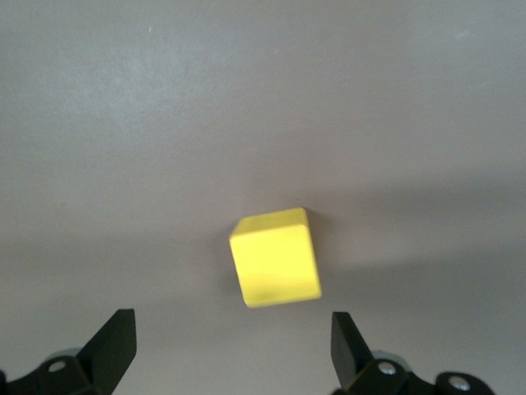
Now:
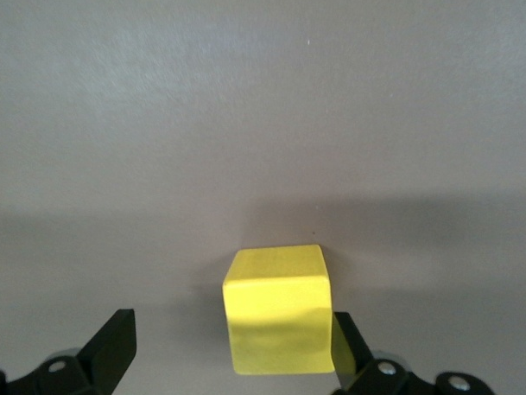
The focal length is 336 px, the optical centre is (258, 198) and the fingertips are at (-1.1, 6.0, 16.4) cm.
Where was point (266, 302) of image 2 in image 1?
[264, 248]
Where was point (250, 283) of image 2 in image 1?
[251, 235]
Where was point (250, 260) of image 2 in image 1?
[250, 223]
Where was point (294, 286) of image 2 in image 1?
[283, 235]
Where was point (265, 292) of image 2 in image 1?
[262, 241]
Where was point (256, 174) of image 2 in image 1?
[248, 157]
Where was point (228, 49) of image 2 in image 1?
[216, 63]
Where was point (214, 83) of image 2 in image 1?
[208, 90]
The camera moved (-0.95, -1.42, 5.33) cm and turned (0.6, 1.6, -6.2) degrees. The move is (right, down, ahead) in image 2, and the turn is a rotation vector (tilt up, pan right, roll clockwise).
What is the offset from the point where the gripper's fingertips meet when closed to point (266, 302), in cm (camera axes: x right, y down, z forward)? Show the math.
Match in image 1: (264, 248)
Lens distortion: small
Corrected for the turn = (264, 248) rotated by (-0.6, -1.6, 6.2) degrees = (249, 251)
Disparity in y = 251 - 302 = -51 px
Pixels from centre = 251 - 198 = 53 px
Depth = (focal length × move down - pixels from centre × move ahead) / disparity = (336 × (-1.42) - 53 × 5.33) / (-51) = (-477.12 - 282.49) / (-51) = -759.61 / (-51) = 14.9 cm
Right of the camera = (x - centre x) × depth / focal length = (266 - 258) × 14.9 / 336 = 0.4 cm
Down from the camera = (y - centre y) × depth / focal length = (302 - 198) × 14.9 / 336 = 4.6 cm
Offset = (right, down, depth) - fingertips = (0.4, 4.6, 14.9) - (-1.1, 6.0, 16.4) = (1.5, -1.4, -1.5) cm
Is that point where the fingertips would close? maybe
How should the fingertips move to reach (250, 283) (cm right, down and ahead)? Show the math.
Match in image 1: (251, 235)
Lens distortion: small
Corrected for the turn = (251, 235) rotated by (-0.6, -1.6, 6.2) degrees = (237, 237)
Disparity in y = 237 - 283 = -46 px
Pixels from centre = 237 - 198 = 39 px
Depth = (focal length × move down - pixels from centre × move ahead) / disparity = (336 × (-1.42) - 39 × 5.33) / (-46) = (-477.12 - 207.87) / (-46) = -684.99 / (-46) = 14.9 cm
Right of the camera = (x - centre x) × depth / focal length = (250 - 258) × 14.9 / 336 = -0.4 cm
Down from the camera = (y - centre y) × depth / focal length = (283 - 198) × 14.9 / 336 = 3.8 cm
Offset = (right, down, depth) - fingertips = (-0.4, 3.8, 14.9) - (-1.1, 6.0, 16.4) = (0.7, -2.2, -1.5) cm
Is that point where the fingertips would close? no
